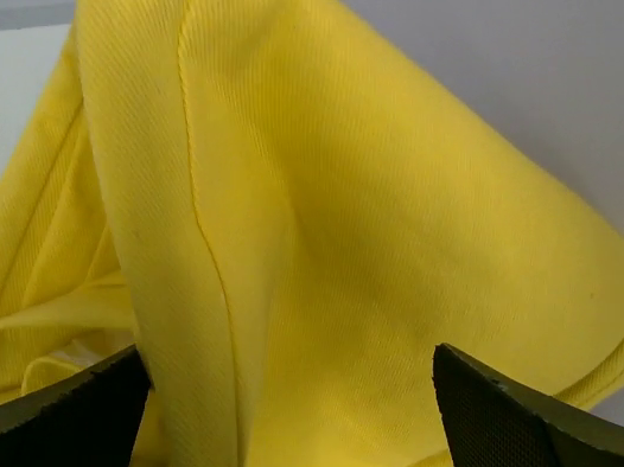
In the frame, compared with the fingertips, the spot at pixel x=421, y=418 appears lower.
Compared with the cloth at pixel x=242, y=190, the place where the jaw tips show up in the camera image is lower.
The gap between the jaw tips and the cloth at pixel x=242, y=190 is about 2.1 inches.
